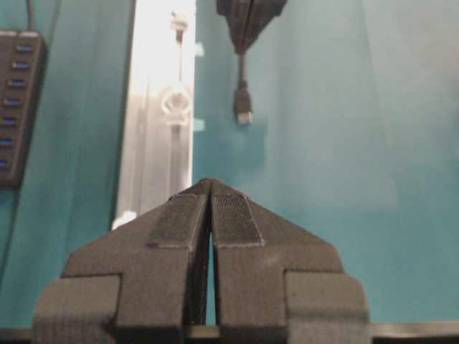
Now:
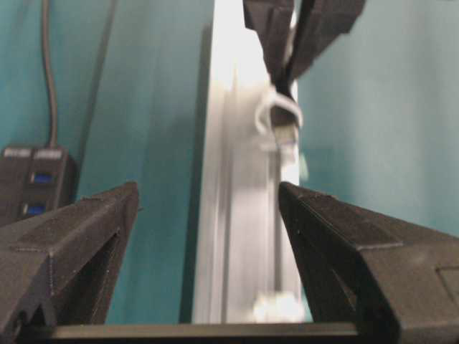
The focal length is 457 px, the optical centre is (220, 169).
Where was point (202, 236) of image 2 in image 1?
[132, 81]
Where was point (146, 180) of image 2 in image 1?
[95, 55]
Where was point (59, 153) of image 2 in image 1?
[36, 33]
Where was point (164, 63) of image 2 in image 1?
out of view
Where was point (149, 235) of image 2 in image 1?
[97, 86]
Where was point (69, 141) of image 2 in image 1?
[42, 32]
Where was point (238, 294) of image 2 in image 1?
[154, 111]
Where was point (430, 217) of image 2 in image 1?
[278, 80]
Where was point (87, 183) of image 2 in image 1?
[55, 56]
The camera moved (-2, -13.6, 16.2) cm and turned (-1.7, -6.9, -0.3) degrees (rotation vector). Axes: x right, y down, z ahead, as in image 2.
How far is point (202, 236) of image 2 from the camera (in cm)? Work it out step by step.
Match in image 1: (132, 81)
Lens distortion: small
Without the rotation = (132, 81) rotated by (1.7, 6.9, 0.3) degrees = (188, 68)
Parallax in y = 68 − 236 = -168 px
Pixels from centre = 68 − 169 = -101 px
Depth = (focal length × move down − pixels from centre × move ahead) ÷ parallax = (457 × (-13.6) − (-101) × 16.2) ÷ (-168) = (-6215.2 − (-1636.2)) ÷ (-168) = -4579 ÷ (-168) = 27.3 cm
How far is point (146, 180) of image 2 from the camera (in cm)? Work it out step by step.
Match in image 1: (95, 55)
Lens distortion: small
Without the rotation = (95, 55) rotated by (1.7, 6.9, 0.3) degrees = (152, 43)
Parallax in y = 43 − 180 = -137 px
Pixels from centre = 43 − 169 = -126 px
Depth = (focal length × move down − pixels from centre × move ahead) ÷ parallax = (457 × (-13.6) − (-126) × 16.2) ÷ (-137) = (-6215.2 − (-2041.2)) ÷ (-137) = -4174 ÷ (-137) = 30.5 cm
